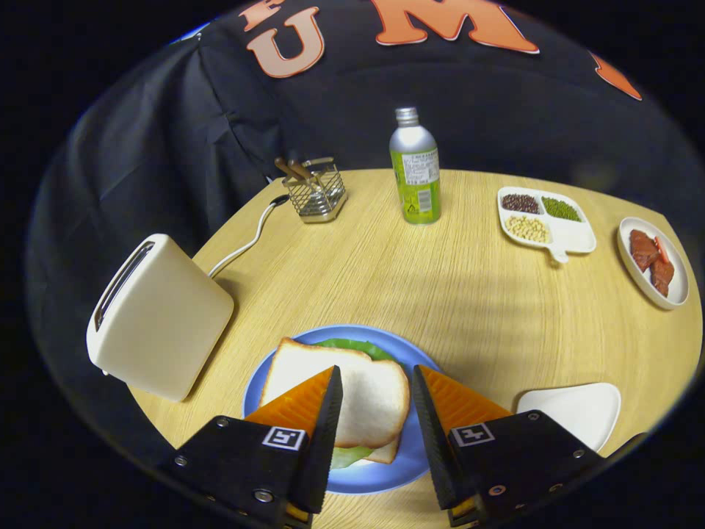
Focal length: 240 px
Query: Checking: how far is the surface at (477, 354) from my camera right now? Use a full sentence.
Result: The camera sees the surface at (477, 354) at a depth of 0.200 meters.
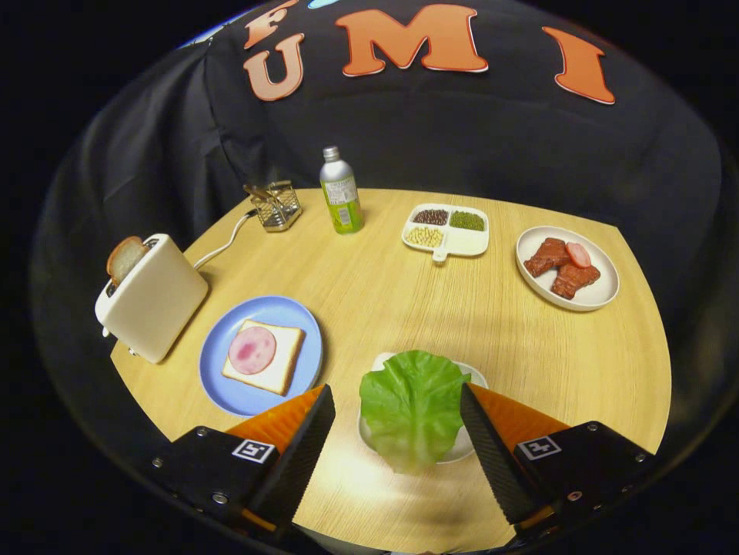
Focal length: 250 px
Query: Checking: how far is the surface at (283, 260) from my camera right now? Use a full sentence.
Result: The camera sees the surface at (283, 260) at a depth of 0.491 meters.
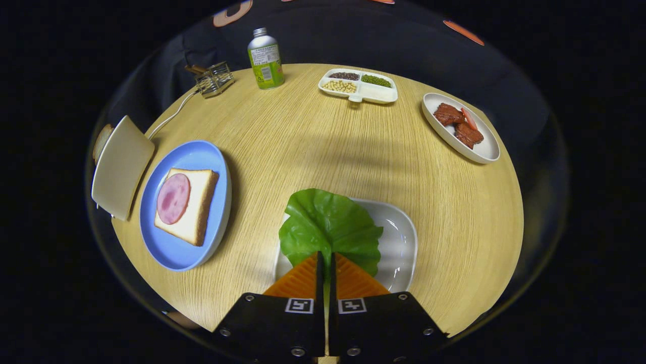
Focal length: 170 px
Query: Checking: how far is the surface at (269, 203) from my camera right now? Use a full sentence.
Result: The camera sees the surface at (269, 203) at a depth of 0.184 meters.
